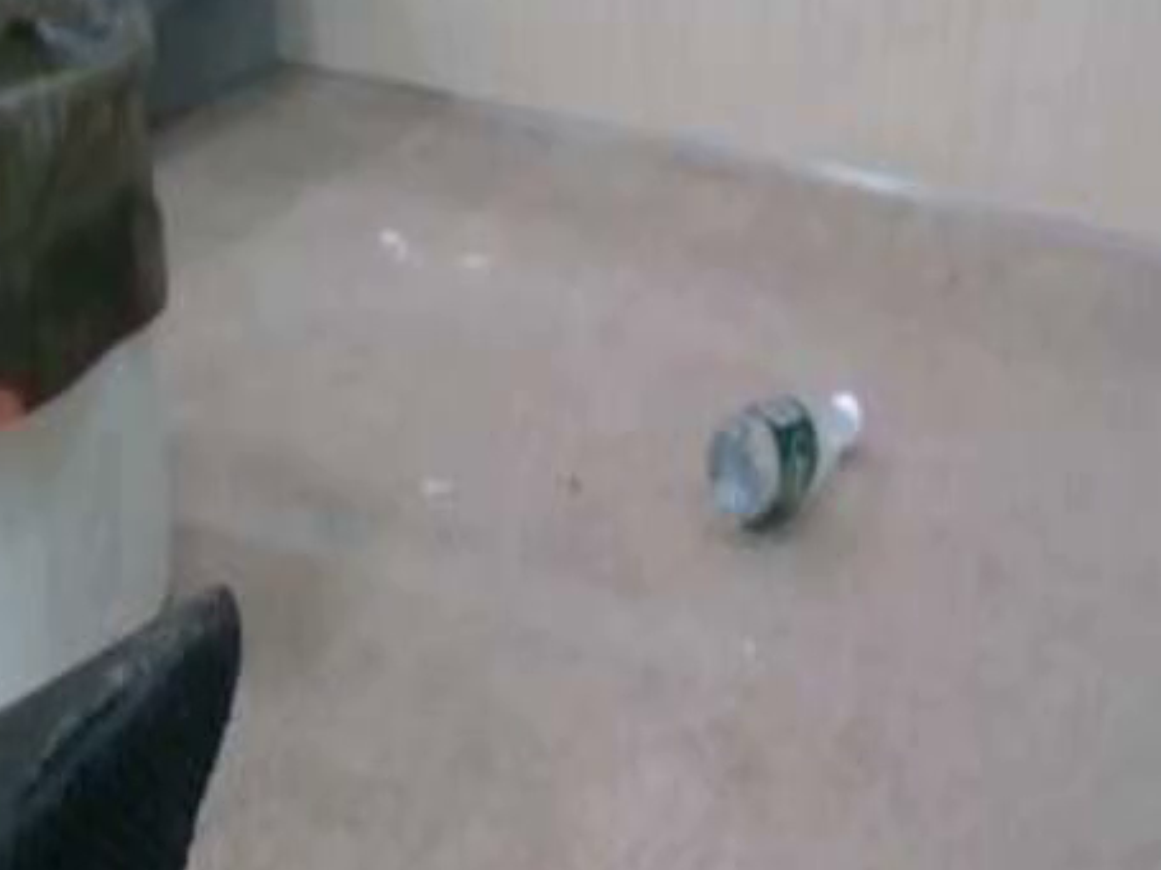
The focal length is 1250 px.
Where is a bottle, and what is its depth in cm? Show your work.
Pixel: (771, 452)
Endpoints: (746, 412), (818, 484)
Size in the image = √((818 - 746)² + (484 - 412)²) = 102 px
Physical size ≈ 7.6 cm
Depth = focal length · physical size / size in the image = 1250 · 7.6 / 102 = 93.1 cm
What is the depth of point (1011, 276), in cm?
131.8
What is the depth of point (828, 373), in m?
1.10
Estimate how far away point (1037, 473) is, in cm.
99.1
